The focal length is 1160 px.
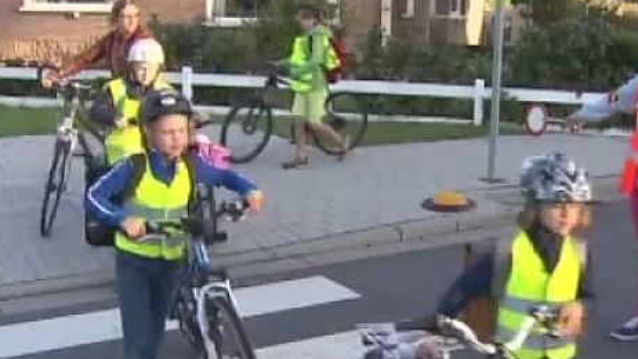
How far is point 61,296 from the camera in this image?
7.75 meters

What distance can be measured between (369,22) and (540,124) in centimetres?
1683

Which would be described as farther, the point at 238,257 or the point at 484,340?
the point at 238,257

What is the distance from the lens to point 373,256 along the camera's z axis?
29.2 ft

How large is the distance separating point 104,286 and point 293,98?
4.65m

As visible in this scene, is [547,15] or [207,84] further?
[547,15]

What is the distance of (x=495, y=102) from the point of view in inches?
437

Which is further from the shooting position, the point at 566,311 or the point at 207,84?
the point at 207,84

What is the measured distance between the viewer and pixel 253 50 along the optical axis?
62.5 ft

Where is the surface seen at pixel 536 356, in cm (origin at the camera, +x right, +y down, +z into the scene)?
(77, 63, 407)

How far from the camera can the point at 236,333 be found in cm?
508

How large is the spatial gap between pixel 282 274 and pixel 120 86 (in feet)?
6.47

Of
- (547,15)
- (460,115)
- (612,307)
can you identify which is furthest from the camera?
(547,15)

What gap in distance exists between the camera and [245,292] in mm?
7810

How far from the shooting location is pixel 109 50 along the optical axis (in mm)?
8470

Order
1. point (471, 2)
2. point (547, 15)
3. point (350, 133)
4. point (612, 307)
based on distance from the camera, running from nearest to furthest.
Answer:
1. point (612, 307)
2. point (350, 133)
3. point (547, 15)
4. point (471, 2)

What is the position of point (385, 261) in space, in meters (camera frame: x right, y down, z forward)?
(0.50, 0.62, 8.72)

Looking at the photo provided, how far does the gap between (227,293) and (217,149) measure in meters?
2.11

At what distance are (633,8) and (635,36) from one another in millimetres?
16080

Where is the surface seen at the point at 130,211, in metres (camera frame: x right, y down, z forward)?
(-0.81, 0.14, 5.02)

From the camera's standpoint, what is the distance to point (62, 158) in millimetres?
9021

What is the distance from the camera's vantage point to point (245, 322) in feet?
23.2

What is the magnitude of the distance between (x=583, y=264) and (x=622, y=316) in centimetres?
333
